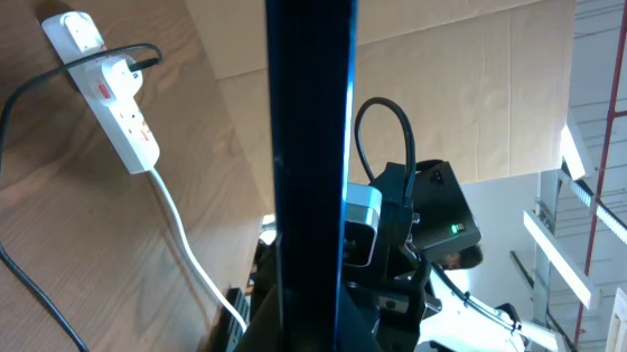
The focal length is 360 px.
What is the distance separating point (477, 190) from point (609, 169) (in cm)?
124.5

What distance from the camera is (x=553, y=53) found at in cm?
77.8

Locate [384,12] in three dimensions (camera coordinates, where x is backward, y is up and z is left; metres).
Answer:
(-0.768, 0.347, -0.150)

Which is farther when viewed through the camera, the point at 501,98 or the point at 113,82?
the point at 501,98

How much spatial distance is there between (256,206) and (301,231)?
0.96 meters

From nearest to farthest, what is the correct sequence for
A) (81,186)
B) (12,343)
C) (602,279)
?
(12,343) < (81,186) < (602,279)

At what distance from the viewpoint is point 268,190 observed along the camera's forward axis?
3.485ft

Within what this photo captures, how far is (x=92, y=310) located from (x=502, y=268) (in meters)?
5.25

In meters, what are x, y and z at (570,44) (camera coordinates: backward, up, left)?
(-0.762, 0.279, -0.542)

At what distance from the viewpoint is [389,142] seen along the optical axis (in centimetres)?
92.6

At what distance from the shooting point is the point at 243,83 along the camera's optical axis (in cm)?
89.6

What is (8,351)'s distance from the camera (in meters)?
0.30

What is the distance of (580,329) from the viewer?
451.7cm

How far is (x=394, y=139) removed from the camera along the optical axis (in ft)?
3.01

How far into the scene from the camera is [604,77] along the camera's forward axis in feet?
10.41

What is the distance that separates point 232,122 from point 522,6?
2.305ft

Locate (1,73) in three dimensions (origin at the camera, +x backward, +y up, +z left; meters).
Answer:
(-0.340, 0.098, 0.297)

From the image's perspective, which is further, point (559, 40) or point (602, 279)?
point (602, 279)

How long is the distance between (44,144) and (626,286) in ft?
18.32

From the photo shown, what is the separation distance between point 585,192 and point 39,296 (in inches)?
177.15

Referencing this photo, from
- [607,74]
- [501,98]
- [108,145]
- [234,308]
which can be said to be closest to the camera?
[108,145]

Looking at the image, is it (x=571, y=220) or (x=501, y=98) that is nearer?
(x=501, y=98)

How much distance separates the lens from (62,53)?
1.336ft
